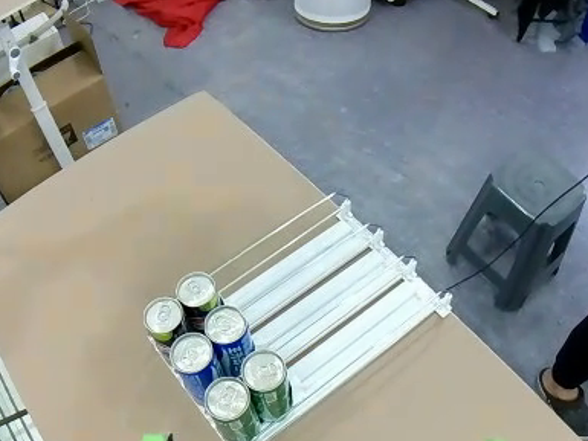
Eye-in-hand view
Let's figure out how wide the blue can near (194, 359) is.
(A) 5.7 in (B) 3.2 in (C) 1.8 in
(C) 1.8 in
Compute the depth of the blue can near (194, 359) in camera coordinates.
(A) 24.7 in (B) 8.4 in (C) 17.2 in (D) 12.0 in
(A) 24.7 in
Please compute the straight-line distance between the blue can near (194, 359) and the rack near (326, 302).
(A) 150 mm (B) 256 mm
(B) 256 mm
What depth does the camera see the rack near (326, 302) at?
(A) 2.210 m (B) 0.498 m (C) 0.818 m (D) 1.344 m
(C) 0.818 m
